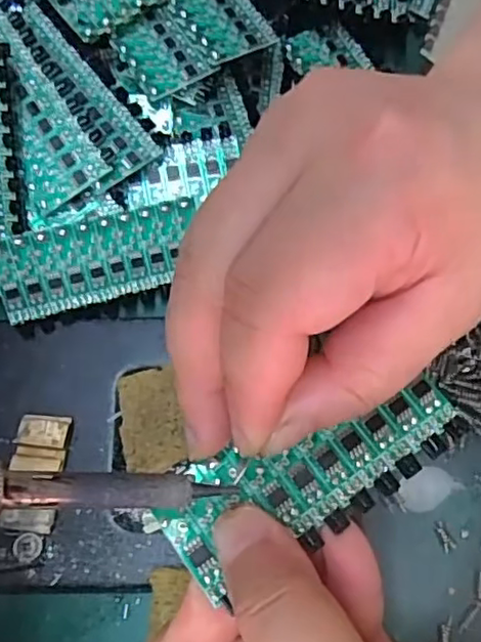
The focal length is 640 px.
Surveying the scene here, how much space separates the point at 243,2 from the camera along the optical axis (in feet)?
0.89

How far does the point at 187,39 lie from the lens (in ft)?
0.87

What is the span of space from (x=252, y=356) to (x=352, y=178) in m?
0.04

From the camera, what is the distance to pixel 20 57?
9.83 inches

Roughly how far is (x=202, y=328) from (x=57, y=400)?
117mm

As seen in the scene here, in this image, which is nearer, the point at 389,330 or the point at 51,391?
the point at 389,330

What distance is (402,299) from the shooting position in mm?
139

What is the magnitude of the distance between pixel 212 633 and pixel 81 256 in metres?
0.15

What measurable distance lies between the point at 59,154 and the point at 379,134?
156 millimetres

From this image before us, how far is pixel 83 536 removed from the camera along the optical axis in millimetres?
220

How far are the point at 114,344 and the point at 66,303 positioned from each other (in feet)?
0.08

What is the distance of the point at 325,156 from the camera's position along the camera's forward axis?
0.13 metres

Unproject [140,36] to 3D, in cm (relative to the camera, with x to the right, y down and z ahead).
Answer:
(-4.0, -11.3, 26.8)

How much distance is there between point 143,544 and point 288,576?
10.0cm

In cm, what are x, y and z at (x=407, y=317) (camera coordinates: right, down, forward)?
(3.7, 0.0, 14.1)

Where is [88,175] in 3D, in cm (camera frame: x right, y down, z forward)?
(-5.6, -5.3, 24.4)

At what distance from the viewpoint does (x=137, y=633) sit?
21.8 centimetres

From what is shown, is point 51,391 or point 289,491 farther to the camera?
point 51,391

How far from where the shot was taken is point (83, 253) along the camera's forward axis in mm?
245

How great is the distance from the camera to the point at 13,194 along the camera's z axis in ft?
0.79

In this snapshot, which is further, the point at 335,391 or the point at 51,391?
the point at 51,391
